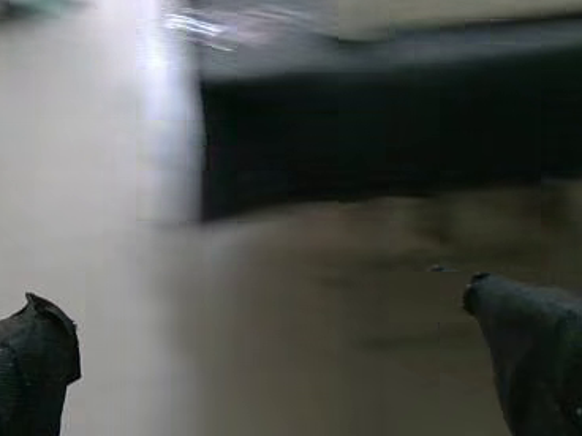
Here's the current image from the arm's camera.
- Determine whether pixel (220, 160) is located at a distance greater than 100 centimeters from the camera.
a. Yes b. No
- b. No
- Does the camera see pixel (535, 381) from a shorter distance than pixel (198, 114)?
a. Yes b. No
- a. Yes
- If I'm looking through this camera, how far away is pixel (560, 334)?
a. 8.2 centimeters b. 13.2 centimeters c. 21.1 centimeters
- a. 8.2 centimeters
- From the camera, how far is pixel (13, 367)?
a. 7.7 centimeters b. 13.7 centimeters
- a. 7.7 centimeters
